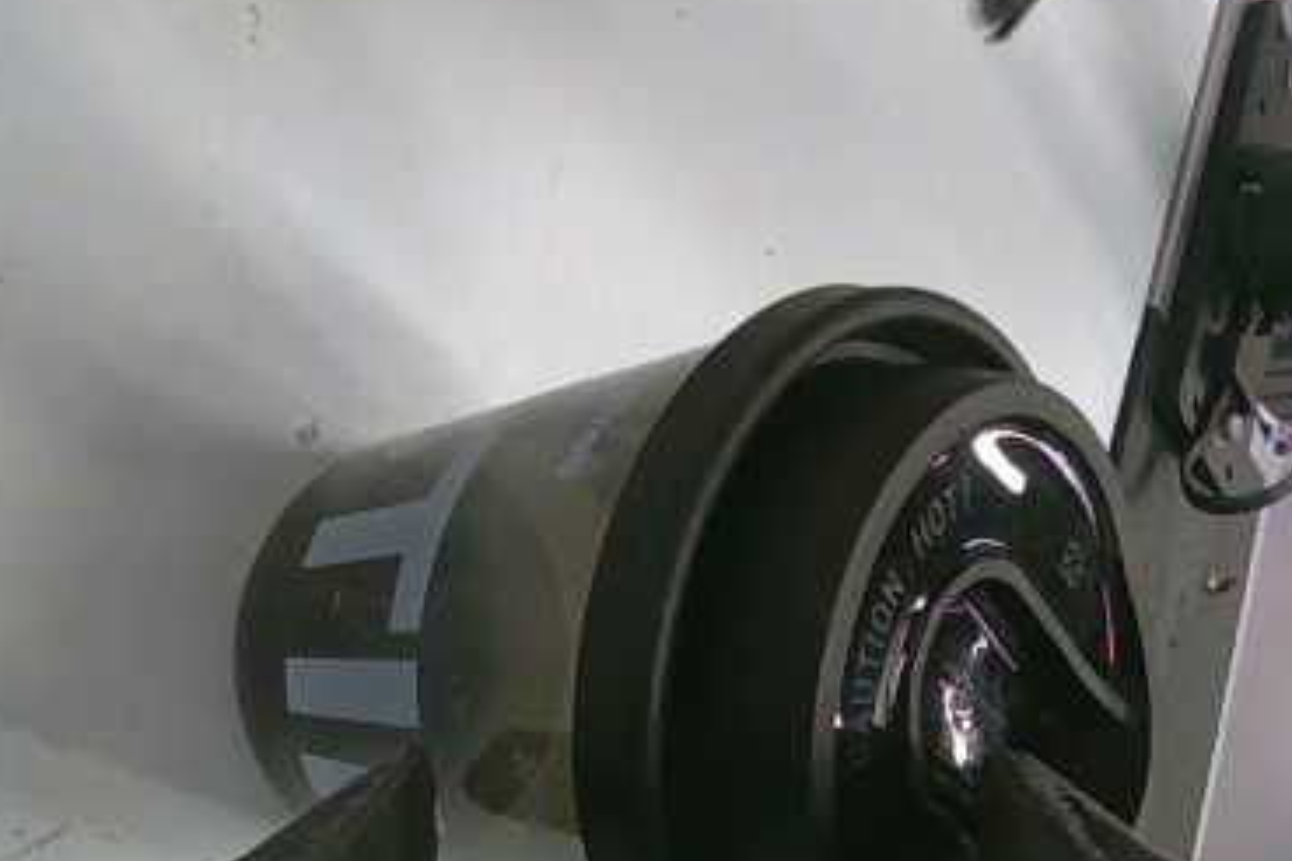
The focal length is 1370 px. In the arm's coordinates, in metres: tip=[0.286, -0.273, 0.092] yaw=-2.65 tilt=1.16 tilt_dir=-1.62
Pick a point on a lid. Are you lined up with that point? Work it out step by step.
Lid: at (936, 586)
Going straight down, the gripper lands at: (698, 792)
Gap right in the image ~ 0.008 m
Gap up in the image ~ 0.022 m
Image right, in the arm's axes = (cos(yaw), sin(yaw)) = (cos(-2.65), sin(-2.65)) = (-0.882, -0.472)
Image up, in the arm's axes = (-sin(yaw), cos(yaw)) = (0.472, -0.882)
Move = gap right * image right + gap up * image up = 0.008 * (-0.882, -0.472) + 0.022 * (0.472, -0.882) = (0.003, -0.023) m
New position = tip + move = (0.286, -0.273) + (0.003, -0.023) = (0.289, -0.296) m
Distance to move = sqrt(0.003**2 + (-0.023)**2) = 0.023 m
Lined up (within 0.02 m)? 0.023 >= 0.02, so no
